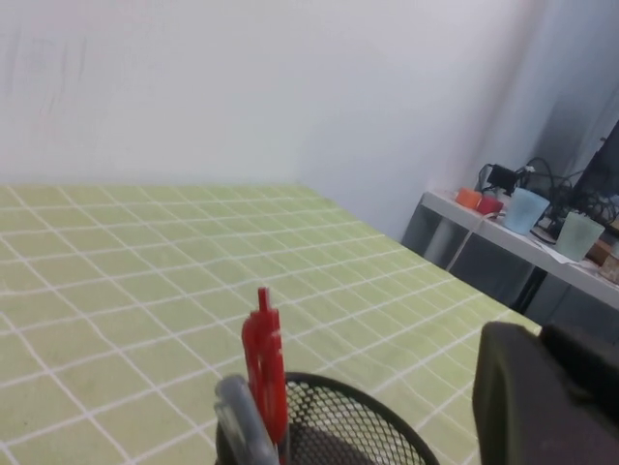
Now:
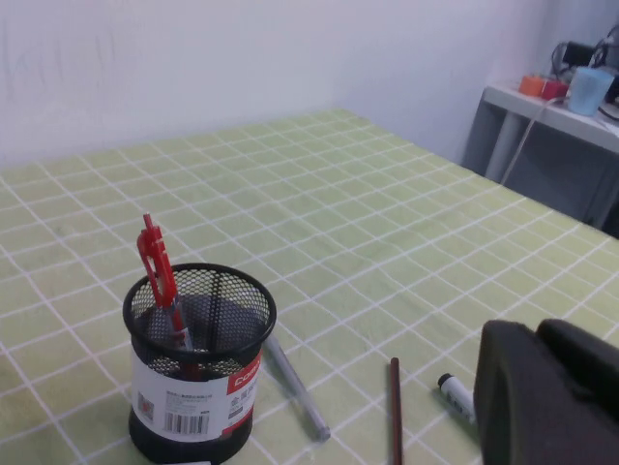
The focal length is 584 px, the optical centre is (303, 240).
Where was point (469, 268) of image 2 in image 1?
hidden
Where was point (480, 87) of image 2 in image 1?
[419, 191]
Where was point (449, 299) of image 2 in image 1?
hidden
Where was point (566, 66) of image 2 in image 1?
[489, 185]
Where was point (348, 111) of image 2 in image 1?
[312, 191]
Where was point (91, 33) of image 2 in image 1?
[60, 37]
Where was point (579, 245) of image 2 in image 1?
hidden
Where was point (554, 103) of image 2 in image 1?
[490, 217]
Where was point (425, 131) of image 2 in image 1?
[369, 225]
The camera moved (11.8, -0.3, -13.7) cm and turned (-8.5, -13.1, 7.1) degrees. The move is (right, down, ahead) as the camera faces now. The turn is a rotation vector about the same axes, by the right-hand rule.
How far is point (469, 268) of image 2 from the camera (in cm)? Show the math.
In image 1: hidden, so can't triangulate
Depth ≈ 61.4 cm
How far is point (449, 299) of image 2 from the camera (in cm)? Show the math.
In image 1: hidden, so can't triangulate
Depth ≈ 56.3 cm
